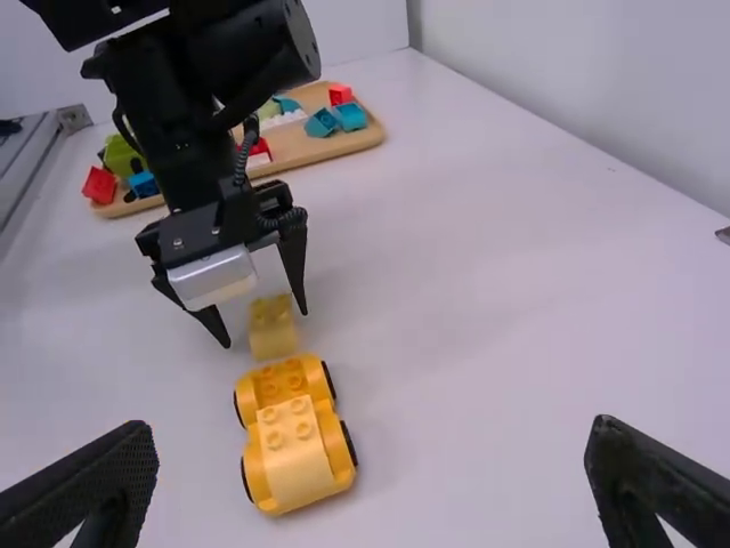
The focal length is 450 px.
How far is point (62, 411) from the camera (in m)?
0.319
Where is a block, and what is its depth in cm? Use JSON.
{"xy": [99, 187], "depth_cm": 53.7}
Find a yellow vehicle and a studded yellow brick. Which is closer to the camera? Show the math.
Yellow vehicle: at (298, 461), depth ~ 22.7 cm
Studded yellow brick: at (272, 330), depth ~ 33.0 cm
Depths: 22.7 < 33.0
Closer to the camera: yellow vehicle
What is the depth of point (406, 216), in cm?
44.8
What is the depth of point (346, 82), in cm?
78.9
